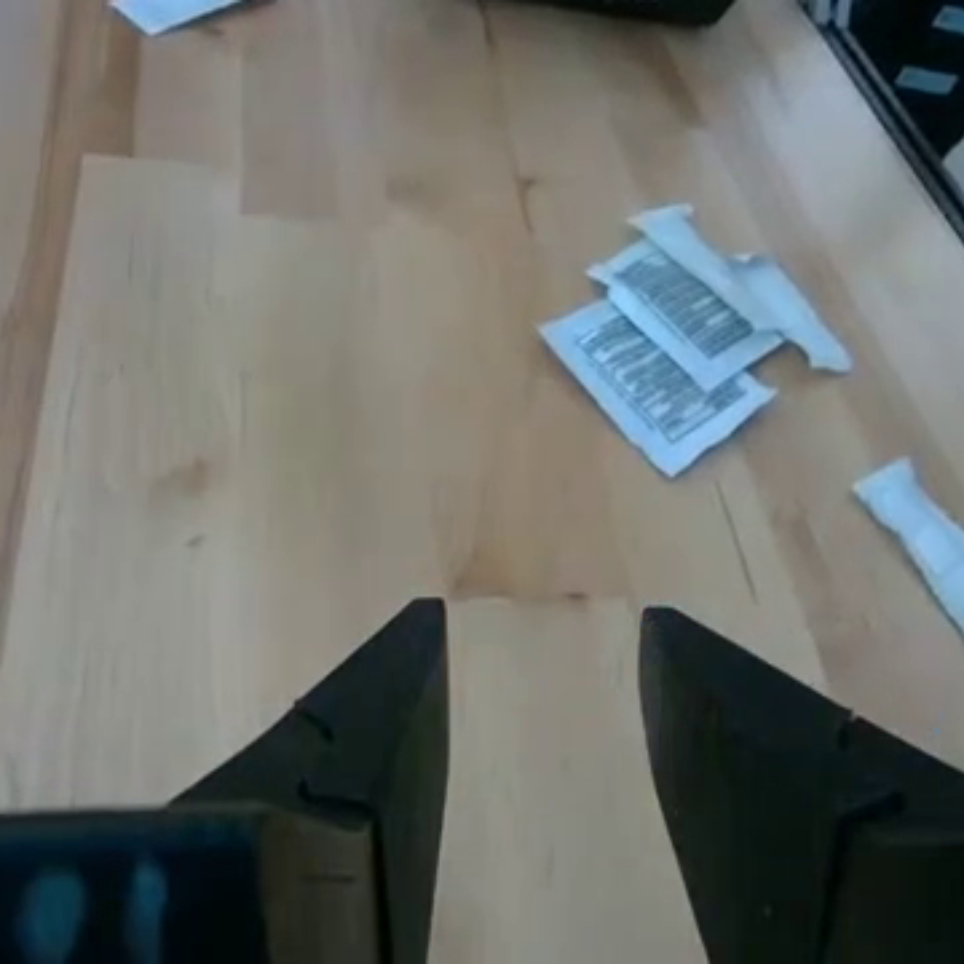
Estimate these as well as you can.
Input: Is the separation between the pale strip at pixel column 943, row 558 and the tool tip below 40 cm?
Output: Yes
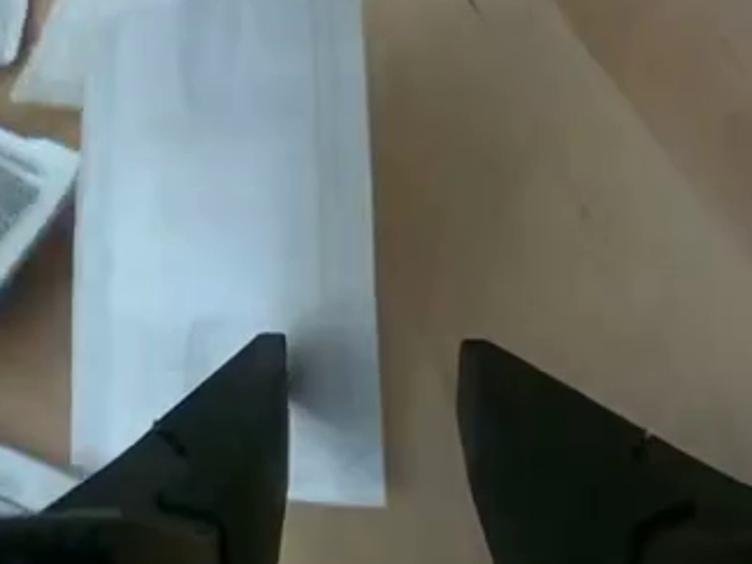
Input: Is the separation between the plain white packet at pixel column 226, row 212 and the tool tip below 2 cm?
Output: No
